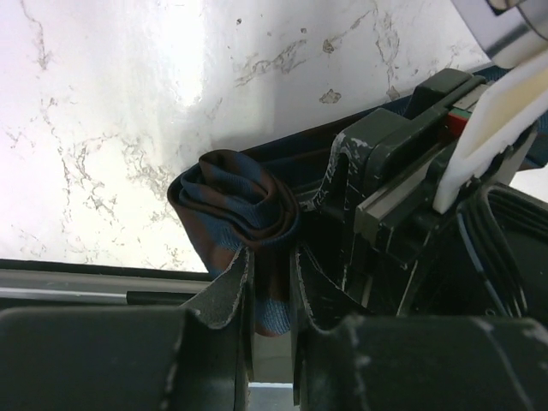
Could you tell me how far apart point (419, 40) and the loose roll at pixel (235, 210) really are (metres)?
approx 0.123 metres
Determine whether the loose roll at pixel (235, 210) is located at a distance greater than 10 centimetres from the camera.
yep
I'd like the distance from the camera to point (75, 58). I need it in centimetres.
I'd estimate 16.4 centimetres.
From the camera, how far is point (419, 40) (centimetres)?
Roughly 16.4 centimetres.
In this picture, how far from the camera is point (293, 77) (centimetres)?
I'd say 17.3 centimetres.
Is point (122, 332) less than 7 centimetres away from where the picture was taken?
yep
